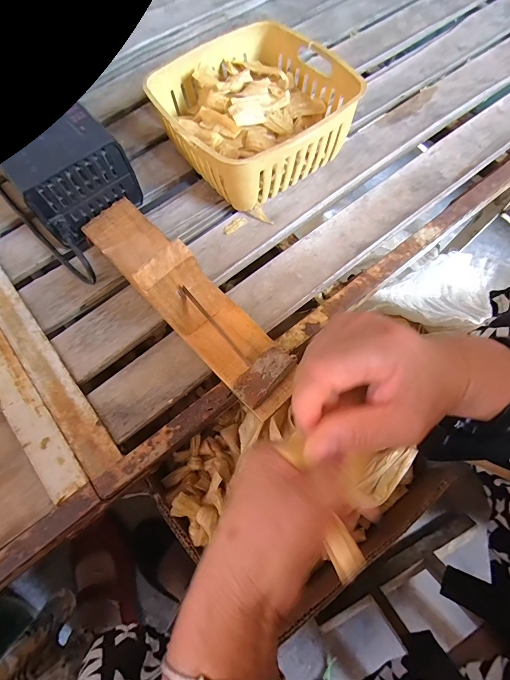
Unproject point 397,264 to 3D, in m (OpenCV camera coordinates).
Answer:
(0.154, -0.081, 0.373)

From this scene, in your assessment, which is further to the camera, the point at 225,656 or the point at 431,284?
the point at 431,284

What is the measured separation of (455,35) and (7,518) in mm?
796

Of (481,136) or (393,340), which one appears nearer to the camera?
(393,340)

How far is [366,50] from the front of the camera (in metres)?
0.49

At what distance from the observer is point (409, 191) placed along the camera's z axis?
1.316ft

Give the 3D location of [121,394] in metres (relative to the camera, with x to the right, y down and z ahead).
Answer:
(-0.129, 0.053, 0.334)

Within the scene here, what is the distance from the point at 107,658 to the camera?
290 mm

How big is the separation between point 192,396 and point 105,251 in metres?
0.21

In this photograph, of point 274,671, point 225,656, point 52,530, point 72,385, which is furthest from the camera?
point 72,385

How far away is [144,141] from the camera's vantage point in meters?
0.45

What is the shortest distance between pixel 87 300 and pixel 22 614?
19.73 inches

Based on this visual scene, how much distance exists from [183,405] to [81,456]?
16.4cm

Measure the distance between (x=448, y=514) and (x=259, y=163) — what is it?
0.67 meters

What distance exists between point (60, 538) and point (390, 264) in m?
0.41

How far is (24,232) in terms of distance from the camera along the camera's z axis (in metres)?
0.40

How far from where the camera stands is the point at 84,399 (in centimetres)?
33.1

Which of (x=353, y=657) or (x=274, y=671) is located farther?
(x=353, y=657)

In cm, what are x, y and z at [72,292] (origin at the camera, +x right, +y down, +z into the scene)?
(-19.5, -5.1, 37.1)

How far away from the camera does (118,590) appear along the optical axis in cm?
52.5

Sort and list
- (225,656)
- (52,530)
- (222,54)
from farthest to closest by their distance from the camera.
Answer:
(222,54) → (52,530) → (225,656)

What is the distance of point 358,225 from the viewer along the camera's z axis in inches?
15.27

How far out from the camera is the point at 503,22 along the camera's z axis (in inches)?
19.46
